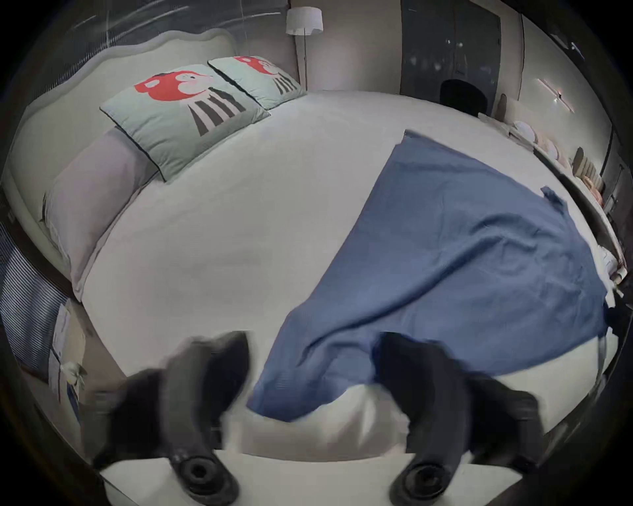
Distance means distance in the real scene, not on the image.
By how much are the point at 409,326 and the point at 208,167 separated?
41.5 cm

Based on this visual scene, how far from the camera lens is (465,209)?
0.195 m

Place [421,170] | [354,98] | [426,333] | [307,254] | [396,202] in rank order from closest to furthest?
[426,333] < [307,254] < [396,202] < [421,170] < [354,98]

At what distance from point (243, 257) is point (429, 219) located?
20.5cm

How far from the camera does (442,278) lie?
146 millimetres

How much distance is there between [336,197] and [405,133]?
302 millimetres

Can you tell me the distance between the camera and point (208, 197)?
24.6 centimetres

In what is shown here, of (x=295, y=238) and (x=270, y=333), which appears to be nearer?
(x=270, y=333)

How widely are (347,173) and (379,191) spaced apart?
0.186 feet

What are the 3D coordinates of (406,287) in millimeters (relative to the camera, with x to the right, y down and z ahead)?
(74, 29, 142)

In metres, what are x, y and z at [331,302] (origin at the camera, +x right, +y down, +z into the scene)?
(0.012, 0.039, 0.144)

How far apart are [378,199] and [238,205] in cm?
17.6

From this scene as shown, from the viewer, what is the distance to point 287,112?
531 mm

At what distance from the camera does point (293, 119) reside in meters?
0.448

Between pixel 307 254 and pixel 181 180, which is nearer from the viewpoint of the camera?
pixel 307 254

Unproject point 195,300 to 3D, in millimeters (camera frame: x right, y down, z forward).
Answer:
(-115, 46, 150)

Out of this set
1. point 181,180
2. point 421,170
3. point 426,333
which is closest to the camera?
point 426,333

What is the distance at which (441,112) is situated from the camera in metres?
0.587

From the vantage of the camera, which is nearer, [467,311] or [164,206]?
[467,311]

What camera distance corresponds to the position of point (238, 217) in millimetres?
210

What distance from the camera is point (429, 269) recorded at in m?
0.147

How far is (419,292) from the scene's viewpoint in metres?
0.141

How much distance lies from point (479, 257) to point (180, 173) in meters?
0.534
